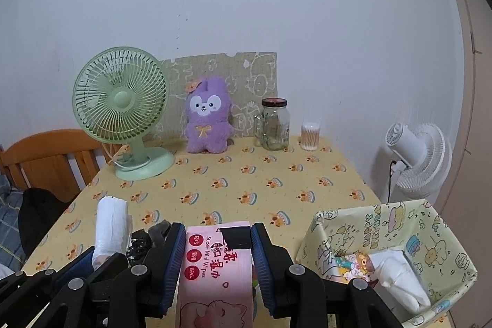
Operator: Which is farther from the spot the photo was taken from, the cartoon-print storage box near (349, 230) or the purple plush rabbit near (208, 130)?
Robot: the purple plush rabbit
Operator: Is the purple plush rabbit near (208, 130)'s width bigger than 6.9 cm? Answer yes or no.
Robot: yes
